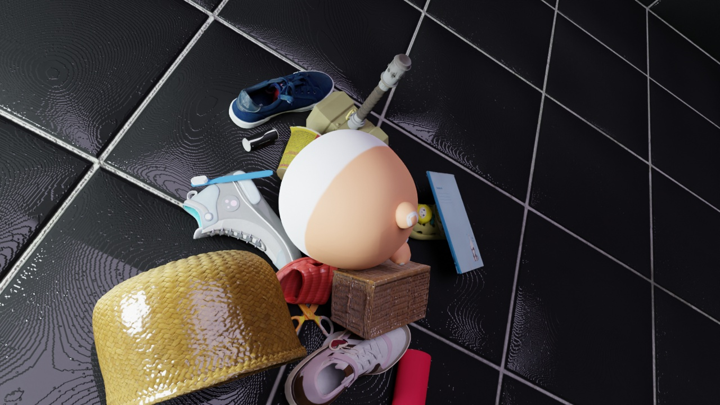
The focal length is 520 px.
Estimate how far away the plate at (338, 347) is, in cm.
105.2
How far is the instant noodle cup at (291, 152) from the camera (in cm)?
117.6
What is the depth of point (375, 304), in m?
0.984
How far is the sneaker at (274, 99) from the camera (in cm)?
122.3
